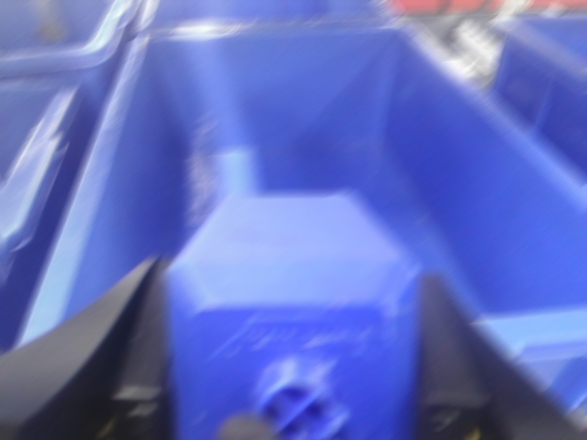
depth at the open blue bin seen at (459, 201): 45.9 centimeters
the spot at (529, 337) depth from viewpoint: 22.3 centimeters
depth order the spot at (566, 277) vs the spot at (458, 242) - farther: the spot at (458, 242)
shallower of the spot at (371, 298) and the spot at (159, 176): the spot at (371, 298)
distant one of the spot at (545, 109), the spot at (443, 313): the spot at (545, 109)
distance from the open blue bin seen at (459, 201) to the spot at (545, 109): 17.8 centimeters
